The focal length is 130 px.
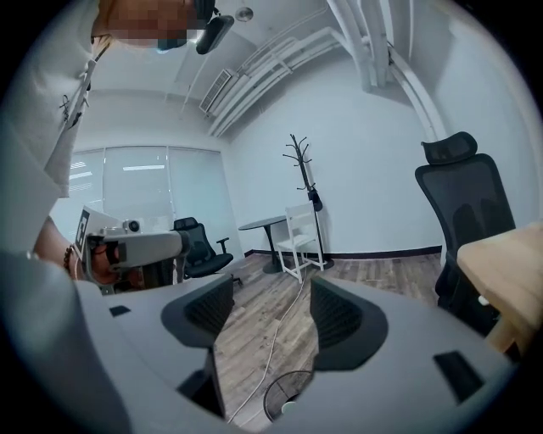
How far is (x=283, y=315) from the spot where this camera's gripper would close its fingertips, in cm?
111.0

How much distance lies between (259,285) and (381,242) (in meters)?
1.560

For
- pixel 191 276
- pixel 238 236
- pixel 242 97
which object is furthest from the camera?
pixel 238 236

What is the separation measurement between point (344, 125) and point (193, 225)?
2.352 m

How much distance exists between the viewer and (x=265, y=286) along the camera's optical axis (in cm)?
140.3

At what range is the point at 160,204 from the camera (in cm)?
154.1

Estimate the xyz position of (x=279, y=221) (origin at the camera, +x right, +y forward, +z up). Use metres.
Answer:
(0.078, 1.478, -0.086)

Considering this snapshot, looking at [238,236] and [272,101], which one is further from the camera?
[238,236]

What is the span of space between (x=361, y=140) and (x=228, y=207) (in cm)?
242.0

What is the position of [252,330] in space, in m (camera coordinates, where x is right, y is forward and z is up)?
(-0.157, 0.774, -0.892)

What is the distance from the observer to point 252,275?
5.772ft

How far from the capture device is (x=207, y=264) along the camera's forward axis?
119.4cm

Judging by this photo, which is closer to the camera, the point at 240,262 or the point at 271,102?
the point at 271,102

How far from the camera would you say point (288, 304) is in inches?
39.82

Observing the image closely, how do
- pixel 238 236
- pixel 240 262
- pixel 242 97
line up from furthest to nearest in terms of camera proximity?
pixel 238 236
pixel 240 262
pixel 242 97

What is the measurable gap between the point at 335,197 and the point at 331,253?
789 millimetres

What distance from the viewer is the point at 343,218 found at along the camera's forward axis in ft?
4.847

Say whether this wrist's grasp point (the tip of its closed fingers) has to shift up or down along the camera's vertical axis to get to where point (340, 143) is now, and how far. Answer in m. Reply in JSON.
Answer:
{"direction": "up", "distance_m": 0.895}

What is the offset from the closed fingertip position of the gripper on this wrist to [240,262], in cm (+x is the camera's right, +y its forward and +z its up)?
(-62.9, 227.6, -89.4)

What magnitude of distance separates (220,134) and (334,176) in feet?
7.963

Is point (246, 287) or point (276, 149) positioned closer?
point (246, 287)

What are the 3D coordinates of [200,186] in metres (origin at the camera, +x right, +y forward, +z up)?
(-1.296, 2.087, 0.508)

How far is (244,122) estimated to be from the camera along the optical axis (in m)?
2.207

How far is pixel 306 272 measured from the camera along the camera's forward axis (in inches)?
59.13

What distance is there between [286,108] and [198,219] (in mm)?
2307

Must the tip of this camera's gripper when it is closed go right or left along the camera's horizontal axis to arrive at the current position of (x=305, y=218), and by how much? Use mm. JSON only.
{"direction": "right", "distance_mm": 351}

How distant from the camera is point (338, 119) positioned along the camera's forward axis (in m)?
1.230
